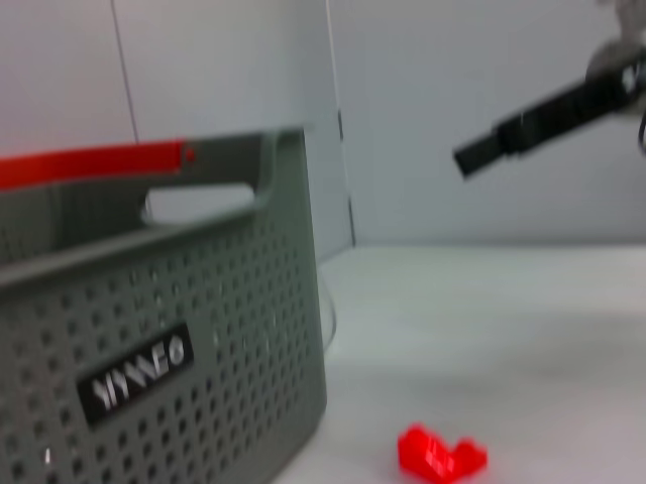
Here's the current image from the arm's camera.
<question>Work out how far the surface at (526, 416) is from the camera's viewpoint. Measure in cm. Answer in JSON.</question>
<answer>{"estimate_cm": 38.1}</answer>
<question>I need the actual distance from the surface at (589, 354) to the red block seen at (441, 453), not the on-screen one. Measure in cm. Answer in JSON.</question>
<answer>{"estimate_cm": 19.2}</answer>
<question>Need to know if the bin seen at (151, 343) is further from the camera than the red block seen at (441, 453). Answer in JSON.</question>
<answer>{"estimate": false}</answer>
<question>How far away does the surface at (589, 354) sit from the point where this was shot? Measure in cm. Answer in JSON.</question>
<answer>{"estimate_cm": 45.8}</answer>
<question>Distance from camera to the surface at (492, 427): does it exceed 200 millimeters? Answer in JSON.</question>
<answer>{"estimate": true}</answer>
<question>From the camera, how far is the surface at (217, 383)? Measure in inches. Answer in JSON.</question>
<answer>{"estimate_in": 11.3}</answer>
